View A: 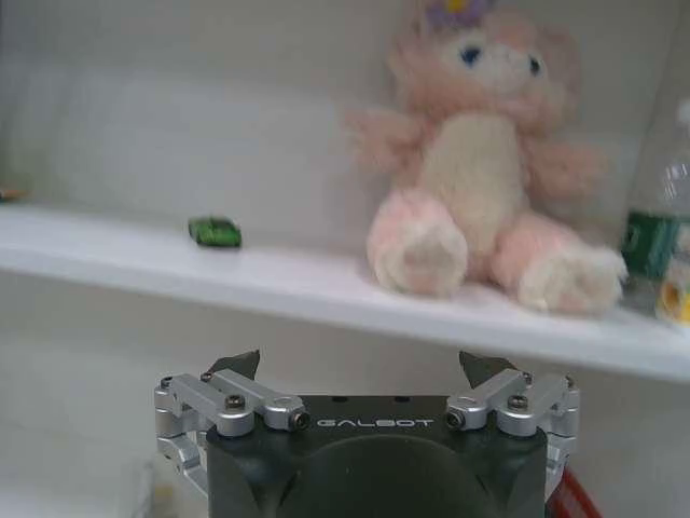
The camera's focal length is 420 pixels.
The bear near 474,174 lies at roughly 0.369 metres from the camera.
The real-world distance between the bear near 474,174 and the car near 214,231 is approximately 0.237 metres.
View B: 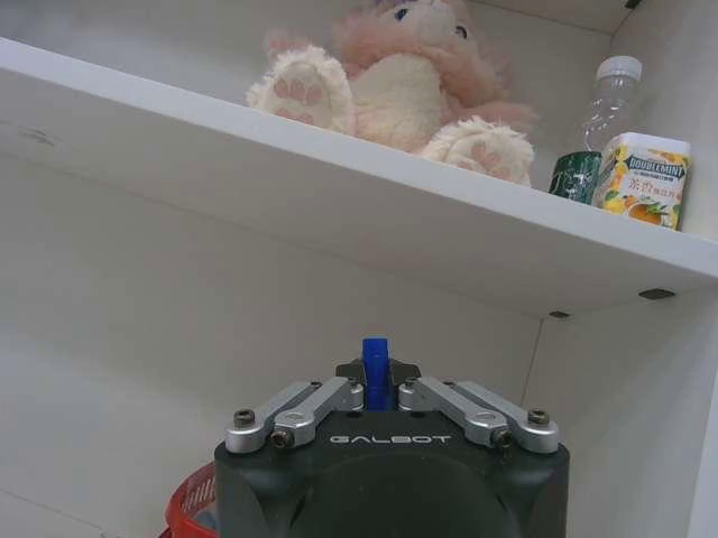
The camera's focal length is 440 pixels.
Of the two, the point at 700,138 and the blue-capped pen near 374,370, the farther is the point at 700,138.
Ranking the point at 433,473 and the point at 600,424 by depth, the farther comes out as the point at 600,424.
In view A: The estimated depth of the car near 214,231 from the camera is 0.378 metres.
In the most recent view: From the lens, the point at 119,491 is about 0.431 metres away.
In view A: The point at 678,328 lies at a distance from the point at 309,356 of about 0.389 metres.
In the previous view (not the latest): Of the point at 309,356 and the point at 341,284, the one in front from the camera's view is the point at 341,284.
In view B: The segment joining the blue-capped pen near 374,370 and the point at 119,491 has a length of 0.373 metres.
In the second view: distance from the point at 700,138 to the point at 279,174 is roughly 0.267 metres
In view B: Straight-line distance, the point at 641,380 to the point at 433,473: 0.216 metres.
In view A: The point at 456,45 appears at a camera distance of 0.386 metres.
